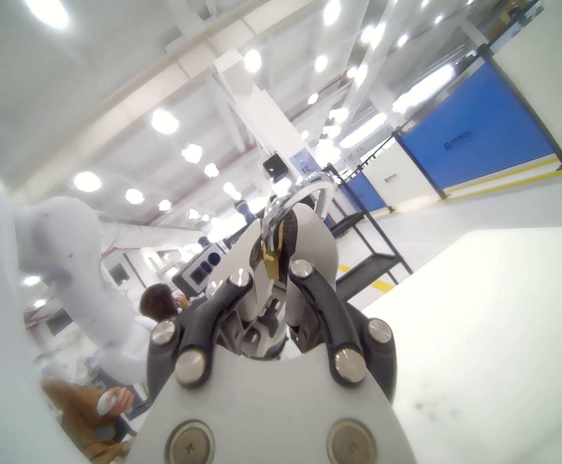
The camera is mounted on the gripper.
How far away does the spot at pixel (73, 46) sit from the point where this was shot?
1.90 m.
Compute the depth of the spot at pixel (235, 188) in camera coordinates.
5.58 m.
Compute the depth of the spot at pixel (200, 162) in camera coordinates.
4.30 m.
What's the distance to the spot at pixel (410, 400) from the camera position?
0.27 m.
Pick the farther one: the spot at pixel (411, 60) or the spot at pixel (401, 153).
The spot at pixel (411, 60).
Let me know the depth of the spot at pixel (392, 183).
3.65 m.
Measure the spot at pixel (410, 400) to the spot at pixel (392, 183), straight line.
3.96 m.
